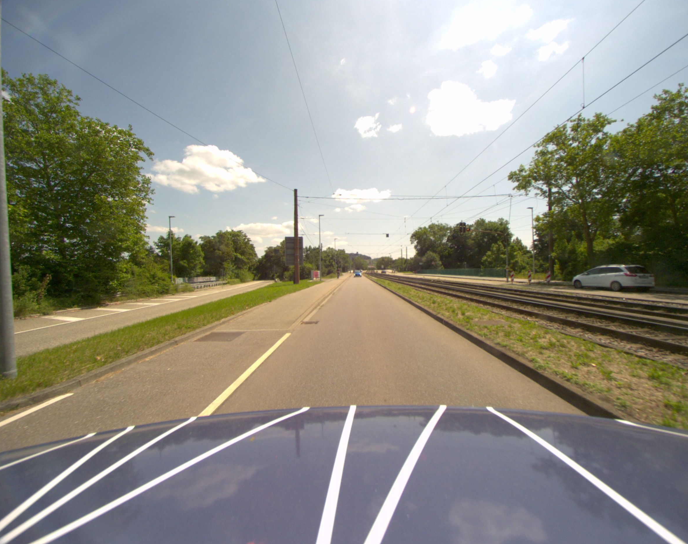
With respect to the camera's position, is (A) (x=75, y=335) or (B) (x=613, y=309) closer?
(B) (x=613, y=309)

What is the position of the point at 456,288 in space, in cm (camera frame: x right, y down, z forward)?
(815, 121, 1875)

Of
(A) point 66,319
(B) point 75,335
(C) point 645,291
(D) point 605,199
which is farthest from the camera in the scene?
(D) point 605,199

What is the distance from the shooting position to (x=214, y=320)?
8.57 m

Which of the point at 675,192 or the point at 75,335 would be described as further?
the point at 675,192

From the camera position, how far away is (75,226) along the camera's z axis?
1785cm

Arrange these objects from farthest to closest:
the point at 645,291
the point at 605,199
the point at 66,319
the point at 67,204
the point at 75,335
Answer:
1. the point at 605,199
2. the point at 67,204
3. the point at 645,291
4. the point at 66,319
5. the point at 75,335

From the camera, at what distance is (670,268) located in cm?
1733

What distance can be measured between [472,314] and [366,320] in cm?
327

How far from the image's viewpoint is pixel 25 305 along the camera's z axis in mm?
13878

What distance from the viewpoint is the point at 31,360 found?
5341 millimetres

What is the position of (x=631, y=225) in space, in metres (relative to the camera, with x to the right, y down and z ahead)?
(22.56, -3.67, 19.94)

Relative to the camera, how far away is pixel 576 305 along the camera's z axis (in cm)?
976

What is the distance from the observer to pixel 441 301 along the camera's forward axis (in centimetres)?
1138

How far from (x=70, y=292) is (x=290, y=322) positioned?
18.2m

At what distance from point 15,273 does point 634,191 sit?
4455 centimetres

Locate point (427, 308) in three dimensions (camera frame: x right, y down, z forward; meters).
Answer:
(2.97, 1.29, 9.26)

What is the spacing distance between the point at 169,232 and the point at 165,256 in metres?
3.26

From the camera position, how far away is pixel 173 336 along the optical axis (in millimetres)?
6674

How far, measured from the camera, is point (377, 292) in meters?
18.1

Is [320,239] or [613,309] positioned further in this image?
[320,239]

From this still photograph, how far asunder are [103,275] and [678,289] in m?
37.1

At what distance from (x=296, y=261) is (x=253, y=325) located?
2345cm
